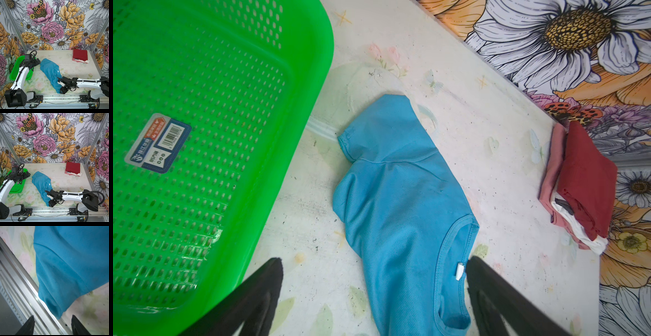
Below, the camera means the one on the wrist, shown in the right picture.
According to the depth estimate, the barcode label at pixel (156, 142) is 203mm from the camera.
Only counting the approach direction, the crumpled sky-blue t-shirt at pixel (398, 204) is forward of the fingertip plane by 161mm.
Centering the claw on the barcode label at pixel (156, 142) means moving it 233mm left and 14mm up.
